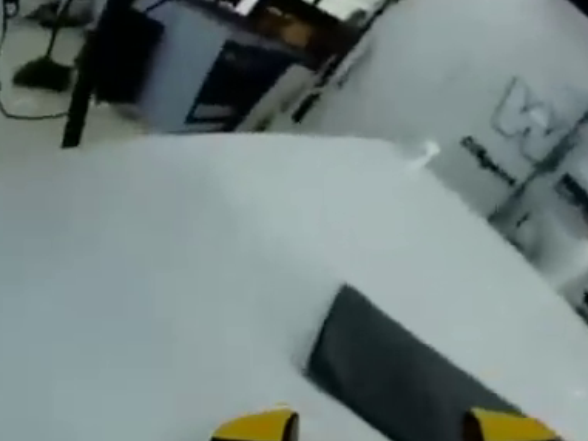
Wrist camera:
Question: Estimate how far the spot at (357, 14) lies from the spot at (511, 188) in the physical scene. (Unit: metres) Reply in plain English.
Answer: It's about 1.80 m.

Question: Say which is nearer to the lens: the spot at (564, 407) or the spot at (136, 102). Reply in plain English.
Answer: The spot at (564, 407) is closer.

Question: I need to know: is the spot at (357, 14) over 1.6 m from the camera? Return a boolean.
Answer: True

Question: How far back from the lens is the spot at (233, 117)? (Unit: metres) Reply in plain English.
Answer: Around 2.23 m.

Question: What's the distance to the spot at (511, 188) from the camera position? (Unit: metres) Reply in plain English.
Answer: It's about 2.14 m away.

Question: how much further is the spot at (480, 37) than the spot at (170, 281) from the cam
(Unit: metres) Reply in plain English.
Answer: 1.81 m farther.

